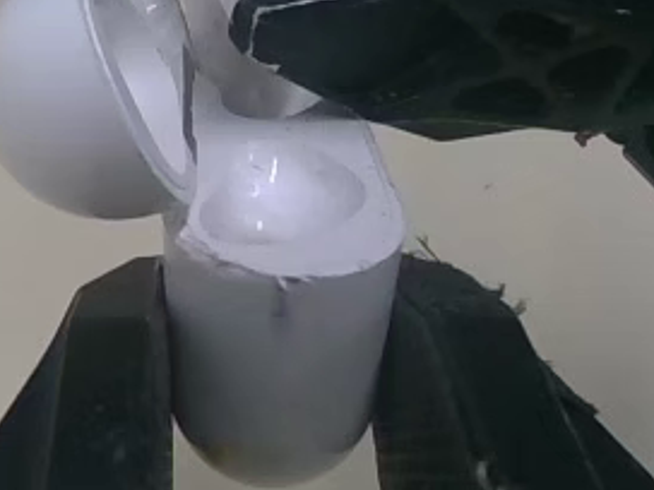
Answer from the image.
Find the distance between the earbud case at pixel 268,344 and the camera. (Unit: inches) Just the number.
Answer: 3.0
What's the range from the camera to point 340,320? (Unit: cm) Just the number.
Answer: 7.7
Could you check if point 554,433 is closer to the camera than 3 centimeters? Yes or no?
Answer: No.
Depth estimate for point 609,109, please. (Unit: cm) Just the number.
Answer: 10.5
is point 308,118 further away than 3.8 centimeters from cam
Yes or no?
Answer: Yes.
